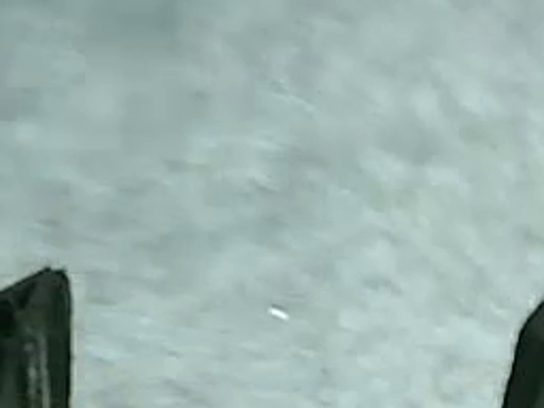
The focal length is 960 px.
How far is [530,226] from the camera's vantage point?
0.201 meters

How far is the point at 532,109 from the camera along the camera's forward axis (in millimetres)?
192

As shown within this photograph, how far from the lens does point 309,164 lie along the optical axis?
188mm

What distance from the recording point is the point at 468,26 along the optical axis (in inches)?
7.24

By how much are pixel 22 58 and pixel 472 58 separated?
0.085m

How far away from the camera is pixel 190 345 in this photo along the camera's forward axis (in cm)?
19.7

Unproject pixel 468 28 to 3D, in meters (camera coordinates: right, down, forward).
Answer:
(0.037, -0.033, 0.184)

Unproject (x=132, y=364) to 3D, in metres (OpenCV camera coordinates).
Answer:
(-0.028, 0.033, 0.196)

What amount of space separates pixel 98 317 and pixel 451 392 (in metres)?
0.076

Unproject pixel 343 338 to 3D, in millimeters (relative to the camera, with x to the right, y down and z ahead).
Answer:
(14, 27, 202)

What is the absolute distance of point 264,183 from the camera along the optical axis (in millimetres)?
188

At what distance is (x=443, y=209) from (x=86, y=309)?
0.241 ft

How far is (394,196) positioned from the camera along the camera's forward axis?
194 millimetres

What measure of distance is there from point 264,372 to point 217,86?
0.201 ft

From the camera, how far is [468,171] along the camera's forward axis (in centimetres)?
19.4

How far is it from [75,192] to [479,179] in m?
0.079

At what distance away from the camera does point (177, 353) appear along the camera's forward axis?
0.647 ft
